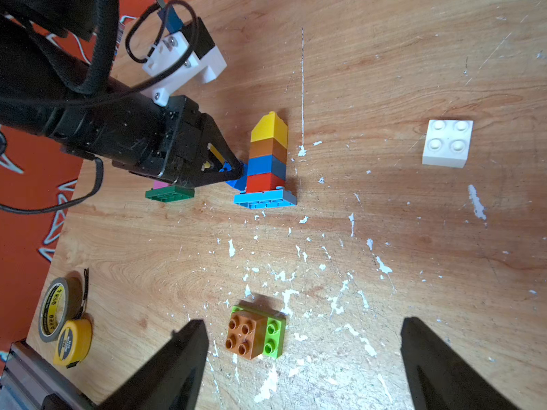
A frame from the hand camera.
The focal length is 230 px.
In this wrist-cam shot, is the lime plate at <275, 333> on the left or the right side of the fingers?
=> left
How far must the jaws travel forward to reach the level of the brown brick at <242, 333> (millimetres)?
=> 78
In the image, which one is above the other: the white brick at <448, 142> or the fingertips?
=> the white brick at <448, 142>
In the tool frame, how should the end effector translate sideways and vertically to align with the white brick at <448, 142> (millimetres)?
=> 119 to the right, 42 up
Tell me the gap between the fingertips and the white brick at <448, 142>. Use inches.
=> 7.1
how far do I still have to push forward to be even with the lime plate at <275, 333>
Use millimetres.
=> 85
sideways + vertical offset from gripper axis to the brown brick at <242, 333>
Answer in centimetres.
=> 5.8 to the left, 11.5 down
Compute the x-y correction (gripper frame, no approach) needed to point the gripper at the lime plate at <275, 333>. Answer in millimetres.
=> 29 to the left, 124 down
